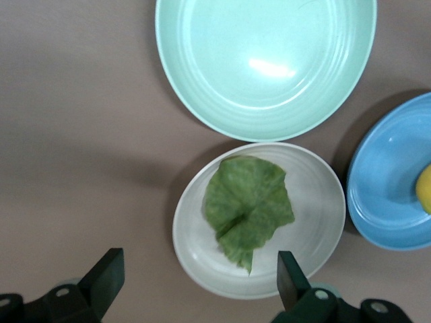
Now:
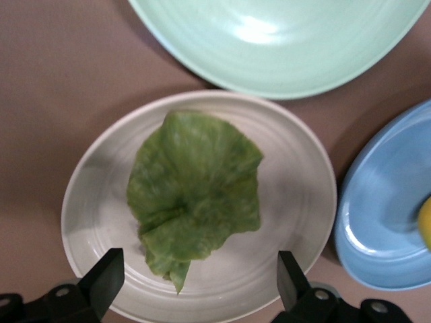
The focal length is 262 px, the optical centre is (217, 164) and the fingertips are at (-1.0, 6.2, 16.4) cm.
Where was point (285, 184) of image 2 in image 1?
[306, 187]
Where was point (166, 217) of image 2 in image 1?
[232, 224]
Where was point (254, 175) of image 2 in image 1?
[283, 185]
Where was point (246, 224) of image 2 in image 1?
[285, 219]
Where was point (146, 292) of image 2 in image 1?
[229, 276]
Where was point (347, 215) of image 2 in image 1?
[357, 198]
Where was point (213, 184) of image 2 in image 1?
[257, 198]
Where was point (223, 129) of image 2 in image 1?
[256, 163]
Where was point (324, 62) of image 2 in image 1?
[311, 108]
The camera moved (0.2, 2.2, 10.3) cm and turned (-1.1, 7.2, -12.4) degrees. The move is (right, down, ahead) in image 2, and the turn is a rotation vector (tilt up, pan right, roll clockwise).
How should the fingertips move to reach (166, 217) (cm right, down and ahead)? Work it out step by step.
Match in image 1: (232, 224)
Lens distortion: small
With the camera's turn undone = (232, 224) rotated by (1.1, -7.2, 12.4) degrees = (187, 217)
Parallax in x = 187 − 166 = 21 px
Pixels from centre = 187 − 217 = -30 px
Depth = (focal length × move right − pixels from centre × move ahead) ÷ parallax = (262 × 0.2 − (-30) × 10.3) ÷ 21 = (52.4 − (-309)) ÷ 21 = 361.4 ÷ 21 = 17.2 cm
Right of the camera = (x − centre x) × depth ÷ focal length = (166 − 217) × 17.2 ÷ 262 = -3.3 cm
Down from the camera = (y − centre y) × depth ÷ focal length = (217 − 164) × 17.2 ÷ 262 = 3.5 cm
From the fingertips = (right, down, depth) − fingertips = (-3.3, 3.5, 17.2) − (-1.0, 6.2, 16.4) = (-2.3, -2.7, 0.8) cm
Is that point where the fingertips would close? no
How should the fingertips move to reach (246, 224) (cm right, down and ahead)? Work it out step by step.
Match in image 1: (285, 219)
Lens distortion: small
With the camera's turn undone = (285, 219) rotated by (1.1, -7.2, 12.4) degrees = (238, 222)
Parallax in x = 238 − 246 = -8 px, too small to triangulate
Depth by eye ≈ 19.5 cm
Right of the camera = (x − centre x) × depth ÷ focal length = (246 − 217) × 19.5 ÷ 262 = 2.2 cm
Down from the camera = (y − centre y) × depth ÷ focal length = (224 − 164) × 19.5 ÷ 262 = 4.5 cm
From the fingertips = (right, down, depth) − fingertips = (2.2, 4.5, 19.5) − (-1.0, 6.2, 16.4) = (3.2, -1.7, 3.1) cm
Is that point where the fingertips would close? no
